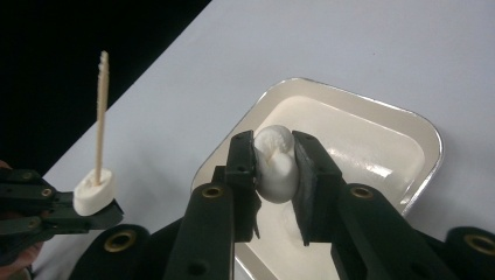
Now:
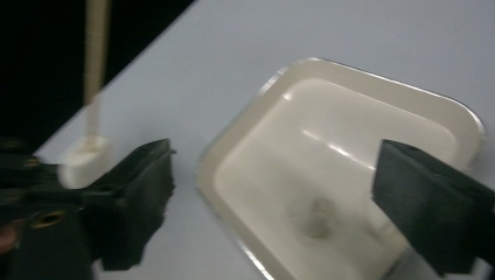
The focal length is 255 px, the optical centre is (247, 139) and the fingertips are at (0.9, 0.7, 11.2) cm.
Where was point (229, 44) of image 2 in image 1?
[223, 65]
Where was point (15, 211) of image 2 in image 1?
[36, 236]
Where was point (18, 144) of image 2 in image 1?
[31, 175]
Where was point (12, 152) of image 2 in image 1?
[27, 183]
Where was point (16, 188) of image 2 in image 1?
[35, 216]
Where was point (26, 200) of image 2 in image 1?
[44, 226]
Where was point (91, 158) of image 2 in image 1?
[97, 190]
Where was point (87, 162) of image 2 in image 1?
[94, 194]
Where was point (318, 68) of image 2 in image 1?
[301, 87]
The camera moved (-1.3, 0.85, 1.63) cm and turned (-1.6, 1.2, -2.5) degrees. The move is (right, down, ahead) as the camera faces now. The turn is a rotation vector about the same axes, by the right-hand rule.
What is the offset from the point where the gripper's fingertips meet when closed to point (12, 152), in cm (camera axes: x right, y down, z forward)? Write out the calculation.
Match in image 1: (27, 183)
Lens distortion: small, but the parallax is too slight for a reliable depth
Depth by eye: about 15.9 cm
Right of the camera = (x - centre x) * depth / focal length = (12 - 247) * 15.9 / 255 = -14.7 cm
Down from the camera = (y - centre y) * depth / focal length = (152 - 139) * 15.9 / 255 = 0.8 cm
From the fingertips = (right, down, depth) - fingertips = (-14.7, 0.8, 15.9) - (0.9, 0.7, 11.2) = (-15.6, 0.1, 4.7) cm
Between the fingers? no
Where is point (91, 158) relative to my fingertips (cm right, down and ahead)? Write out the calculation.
Match in image 1: (97, 190)
Lens distortion: small, but the parallax is too slight for a reliable depth
Depth by eye: about 12.6 cm
Right of the camera = (x - centre x) * depth / focal length = (91 - 247) * 12.6 / 255 = -7.7 cm
Down from the camera = (y - centre y) * depth / focal length = (158 - 139) * 12.6 / 255 = 0.9 cm
From the fingertips = (right, down, depth) - fingertips = (-7.7, 0.9, 12.6) - (0.9, 0.7, 11.2) = (-8.6, 0.2, 1.4) cm
Between the fingers? no
